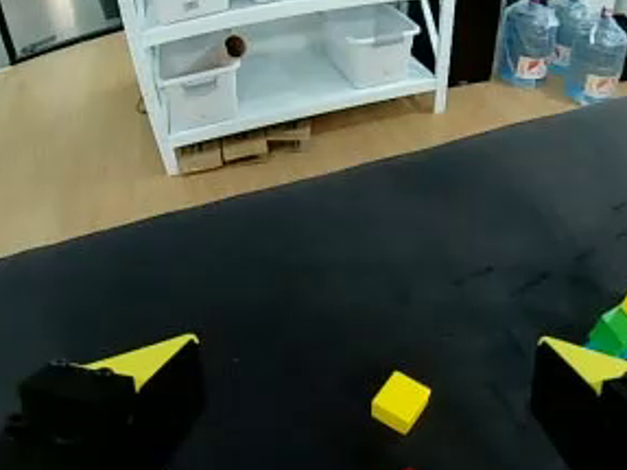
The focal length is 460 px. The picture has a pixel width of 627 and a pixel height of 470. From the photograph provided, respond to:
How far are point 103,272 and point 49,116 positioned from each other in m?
2.163

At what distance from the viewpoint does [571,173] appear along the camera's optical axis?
482mm

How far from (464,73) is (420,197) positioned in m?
1.713

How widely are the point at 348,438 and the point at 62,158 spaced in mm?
1992

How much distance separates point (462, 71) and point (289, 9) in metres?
0.939

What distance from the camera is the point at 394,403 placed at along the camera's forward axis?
0.982 feet

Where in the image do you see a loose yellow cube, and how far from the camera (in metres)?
(400,398), 0.301 metres

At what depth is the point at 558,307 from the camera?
367mm

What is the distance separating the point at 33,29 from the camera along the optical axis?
256.0 centimetres

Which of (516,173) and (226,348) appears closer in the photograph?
(226,348)

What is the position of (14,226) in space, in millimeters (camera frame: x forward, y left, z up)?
(1594, 1226, -6)

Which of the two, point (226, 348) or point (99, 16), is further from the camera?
point (99, 16)

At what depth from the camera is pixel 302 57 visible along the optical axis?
188.0 cm

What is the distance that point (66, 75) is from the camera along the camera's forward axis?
2.421m

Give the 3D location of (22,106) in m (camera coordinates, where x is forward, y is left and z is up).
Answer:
(2.235, 1.731, 0.681)

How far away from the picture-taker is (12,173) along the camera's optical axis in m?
1.816

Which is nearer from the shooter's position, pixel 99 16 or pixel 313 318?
pixel 313 318

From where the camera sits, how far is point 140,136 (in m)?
1.904
